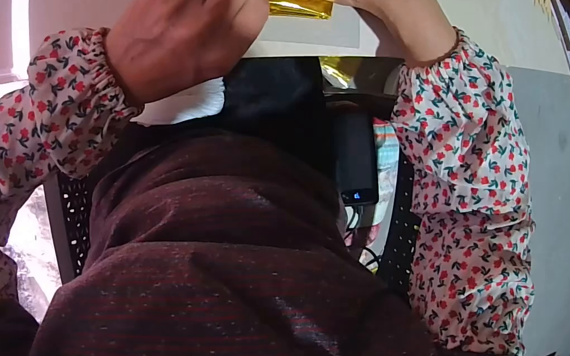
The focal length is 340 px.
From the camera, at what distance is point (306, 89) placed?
43.5 centimetres

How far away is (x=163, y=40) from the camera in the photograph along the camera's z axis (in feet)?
0.55

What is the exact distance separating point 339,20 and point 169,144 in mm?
262

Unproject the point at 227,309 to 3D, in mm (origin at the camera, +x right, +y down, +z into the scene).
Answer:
(-36, 90, 221)

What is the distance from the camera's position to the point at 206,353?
0.678 feet

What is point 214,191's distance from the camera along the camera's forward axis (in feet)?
1.06

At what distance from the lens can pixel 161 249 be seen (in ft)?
0.85

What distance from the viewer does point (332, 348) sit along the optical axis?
0.22 metres

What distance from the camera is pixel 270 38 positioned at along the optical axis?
0.24 m

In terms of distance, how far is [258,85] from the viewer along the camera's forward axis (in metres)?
0.42

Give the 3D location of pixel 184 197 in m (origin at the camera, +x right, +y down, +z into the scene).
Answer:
(-0.095, 0.019, 0.317)

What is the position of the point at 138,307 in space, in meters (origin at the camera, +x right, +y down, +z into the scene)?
(-0.097, 0.093, 0.211)

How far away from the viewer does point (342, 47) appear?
24.9 cm

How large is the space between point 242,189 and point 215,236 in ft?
0.17
